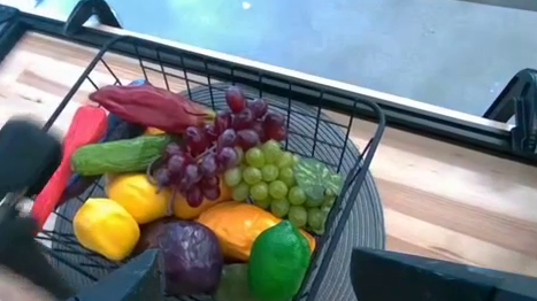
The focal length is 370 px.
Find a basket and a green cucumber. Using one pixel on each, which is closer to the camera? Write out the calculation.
Basket: pixel (321, 110), depth ≈ 45.6 cm
Green cucumber: pixel (121, 156), depth ≈ 35.6 cm
Comparison: 35.6 < 45.6
Answer: green cucumber
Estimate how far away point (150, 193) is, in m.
0.364
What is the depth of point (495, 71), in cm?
142.5
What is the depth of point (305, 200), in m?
0.353
